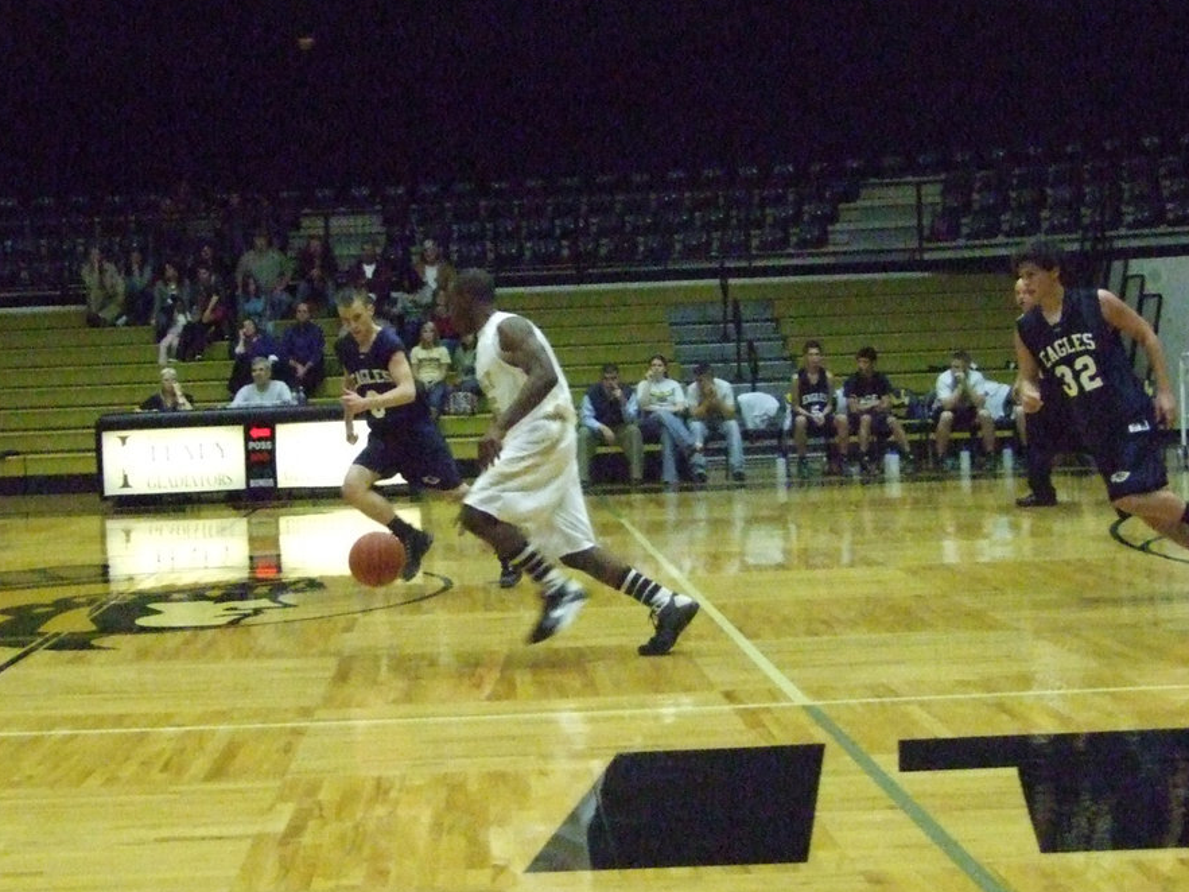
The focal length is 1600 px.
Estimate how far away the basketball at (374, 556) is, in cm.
678.5
